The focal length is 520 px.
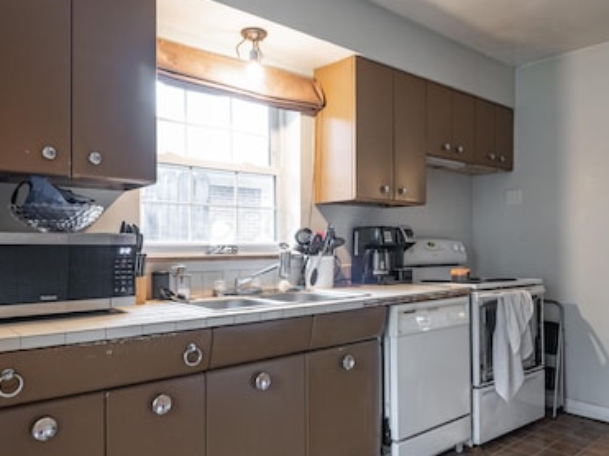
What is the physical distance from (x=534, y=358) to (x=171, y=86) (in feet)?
8.84

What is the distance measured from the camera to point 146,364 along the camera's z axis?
5.47ft

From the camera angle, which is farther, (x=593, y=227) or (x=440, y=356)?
(x=593, y=227)

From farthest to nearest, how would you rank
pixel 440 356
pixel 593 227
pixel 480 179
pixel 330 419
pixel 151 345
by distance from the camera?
pixel 480 179
pixel 593 227
pixel 440 356
pixel 330 419
pixel 151 345

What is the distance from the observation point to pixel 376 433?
2423 millimetres

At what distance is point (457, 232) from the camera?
13.1 feet

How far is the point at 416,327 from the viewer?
2.56 metres

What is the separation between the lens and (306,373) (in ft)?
7.00

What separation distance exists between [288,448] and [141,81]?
5.10ft

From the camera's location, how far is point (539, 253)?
3725 millimetres

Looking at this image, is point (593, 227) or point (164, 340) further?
point (593, 227)

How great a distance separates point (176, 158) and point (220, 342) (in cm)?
111

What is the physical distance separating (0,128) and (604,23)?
3279 millimetres

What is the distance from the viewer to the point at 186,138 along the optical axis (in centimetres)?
265

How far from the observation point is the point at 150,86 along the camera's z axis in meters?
2.02

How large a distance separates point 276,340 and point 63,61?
50.1 inches

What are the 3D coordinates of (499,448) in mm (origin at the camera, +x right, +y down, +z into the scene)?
(1102, 1245, 2908)

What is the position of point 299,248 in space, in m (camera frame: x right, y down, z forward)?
(-0.03, 0.11, 2.86)

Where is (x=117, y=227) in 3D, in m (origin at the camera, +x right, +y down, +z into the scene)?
(-0.82, 0.00, 2.29)

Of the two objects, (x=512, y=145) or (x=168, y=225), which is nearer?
(x=168, y=225)

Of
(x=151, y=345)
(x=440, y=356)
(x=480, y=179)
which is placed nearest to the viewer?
(x=151, y=345)

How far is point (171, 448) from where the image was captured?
1742 millimetres

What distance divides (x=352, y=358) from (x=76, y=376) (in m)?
1.19
